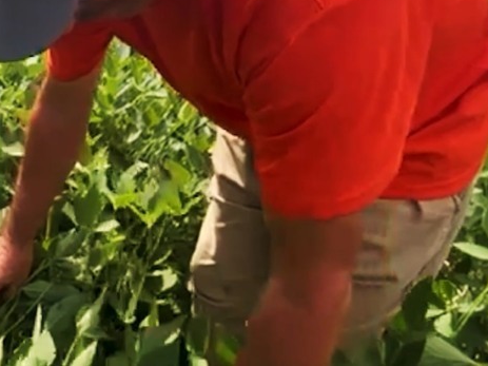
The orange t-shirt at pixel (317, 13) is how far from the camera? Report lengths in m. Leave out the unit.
1.34
